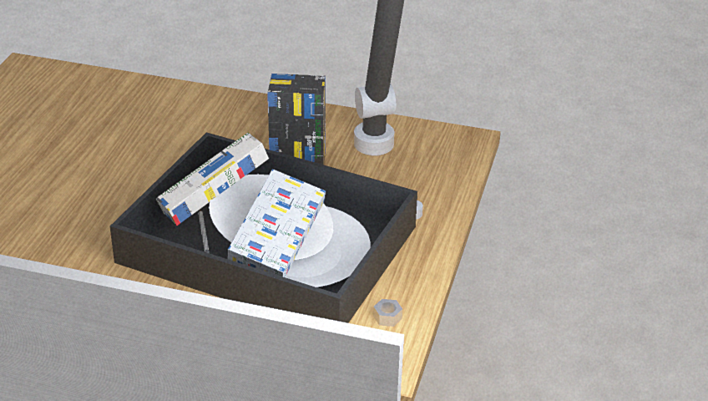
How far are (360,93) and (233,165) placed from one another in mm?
311

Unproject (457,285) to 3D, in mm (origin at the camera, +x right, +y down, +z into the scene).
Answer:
(249, 204, 3003)

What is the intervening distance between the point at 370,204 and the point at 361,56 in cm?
184.8

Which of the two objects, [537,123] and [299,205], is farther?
[537,123]

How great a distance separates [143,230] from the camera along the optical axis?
2044 mm

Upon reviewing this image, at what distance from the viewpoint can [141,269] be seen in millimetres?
1982

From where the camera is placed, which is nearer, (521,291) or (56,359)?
(56,359)

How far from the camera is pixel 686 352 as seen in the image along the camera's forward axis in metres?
2.826

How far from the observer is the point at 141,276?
1976mm

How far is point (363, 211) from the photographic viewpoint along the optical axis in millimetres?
2111

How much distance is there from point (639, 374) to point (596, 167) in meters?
0.807

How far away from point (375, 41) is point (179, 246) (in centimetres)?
48.8

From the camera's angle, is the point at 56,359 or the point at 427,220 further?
the point at 427,220

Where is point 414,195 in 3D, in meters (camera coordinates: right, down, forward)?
(0.099, -0.009, 2.038)

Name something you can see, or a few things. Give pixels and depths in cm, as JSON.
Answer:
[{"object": "nut", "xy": [386, 308], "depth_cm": 191.2}, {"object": "box", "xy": [276, 224], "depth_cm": 193.4}]

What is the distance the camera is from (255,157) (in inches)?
80.01

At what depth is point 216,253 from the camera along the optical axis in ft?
6.632

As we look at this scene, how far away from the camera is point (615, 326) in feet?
9.492
